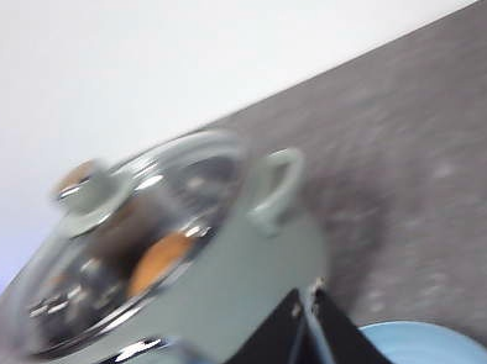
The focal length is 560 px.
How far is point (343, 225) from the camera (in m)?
0.526
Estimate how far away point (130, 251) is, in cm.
52.3
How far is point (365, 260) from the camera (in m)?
0.471
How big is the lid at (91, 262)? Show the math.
True size ≈ 22.0 cm
Edges: (18, 350), (200, 132)
Size in the image = √((200 - 18)² + (350 - 132)²) = 284 px
